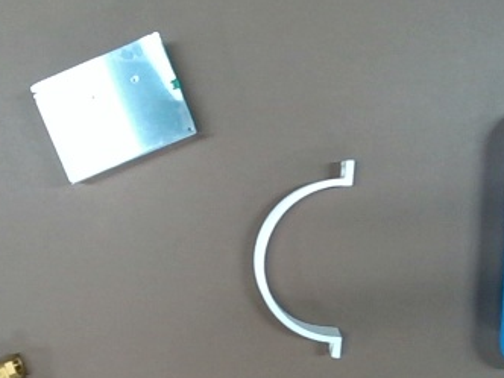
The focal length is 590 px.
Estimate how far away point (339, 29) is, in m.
0.570
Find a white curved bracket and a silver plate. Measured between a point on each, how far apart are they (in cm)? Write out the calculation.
White curved bracket: pixel (321, 333), depth ≈ 60.1 cm
Silver plate: pixel (116, 108), depth ≈ 55.2 cm
Offset in the image plane ≈ 29.7 cm
Depth offset = 60.1 − 55.2 = 4.9 cm
Total distance = √(offset in the image plane² + depth offset²) = √(29.7² + 4.9²) = 30.1 cm
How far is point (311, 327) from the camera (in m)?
0.612
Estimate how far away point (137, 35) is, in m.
0.577
